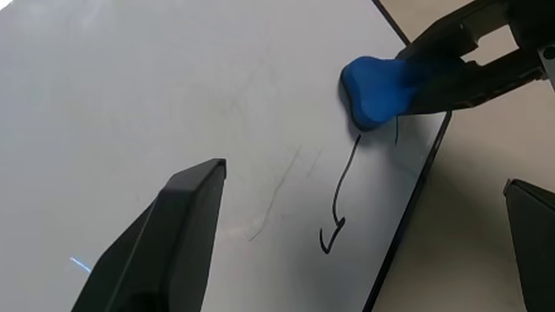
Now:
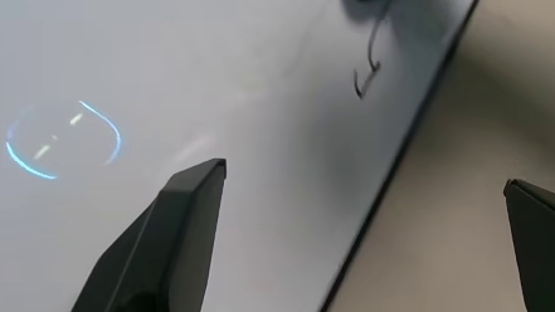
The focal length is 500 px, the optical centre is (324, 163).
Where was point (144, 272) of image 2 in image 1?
on the gripper
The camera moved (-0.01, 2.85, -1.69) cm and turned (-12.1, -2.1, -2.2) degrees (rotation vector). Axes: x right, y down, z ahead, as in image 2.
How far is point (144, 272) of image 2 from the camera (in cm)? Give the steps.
Same point in image 1: it moves with the camera, so can't triangulate
Estimated depth ≈ 8.0 cm
